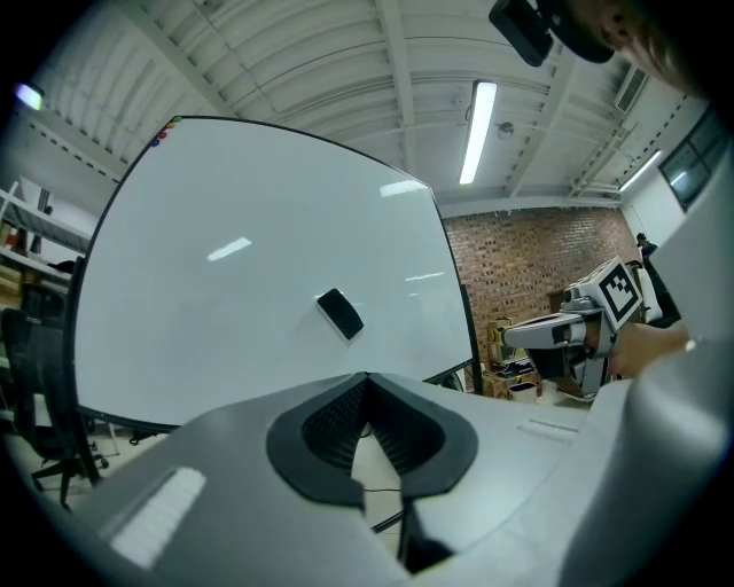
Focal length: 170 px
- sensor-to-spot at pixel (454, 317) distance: 63.4 cm
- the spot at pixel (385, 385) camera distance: 8.9 cm
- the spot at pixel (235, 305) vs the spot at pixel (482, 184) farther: the spot at pixel (482, 184)
